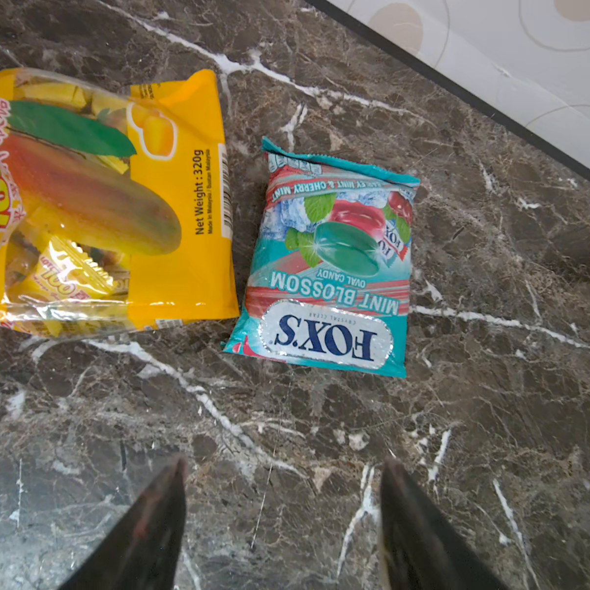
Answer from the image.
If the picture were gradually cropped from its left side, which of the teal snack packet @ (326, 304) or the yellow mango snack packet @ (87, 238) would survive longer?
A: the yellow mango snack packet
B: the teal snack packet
B
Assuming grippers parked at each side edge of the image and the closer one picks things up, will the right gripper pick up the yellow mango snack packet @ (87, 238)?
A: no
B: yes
A
